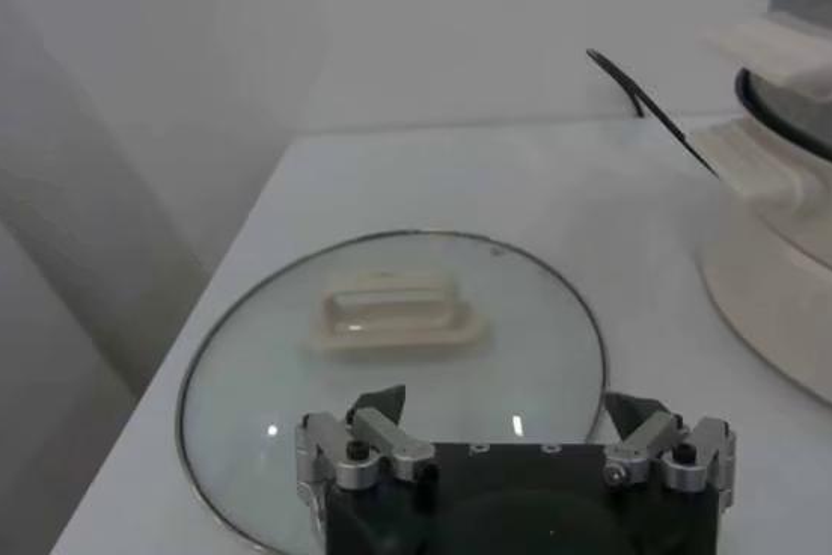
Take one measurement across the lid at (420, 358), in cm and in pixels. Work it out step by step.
True span: about 27.1 cm
Endpoints: (180, 457), (578, 294)
Apparent span = sqrt((578 - 180)^2 + (457 - 294)^2) = 430 px
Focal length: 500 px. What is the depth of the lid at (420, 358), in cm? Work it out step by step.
Depth = focal length * true span / apparent span = 500 * 27.1 / 430 = 31.5 cm
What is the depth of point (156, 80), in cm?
55.1
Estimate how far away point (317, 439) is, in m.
0.163
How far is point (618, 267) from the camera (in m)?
0.396
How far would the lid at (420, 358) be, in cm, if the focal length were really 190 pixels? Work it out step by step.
Depth = focal length * true span / apparent span = 190 * 27.1 / 430 = 12.0 cm
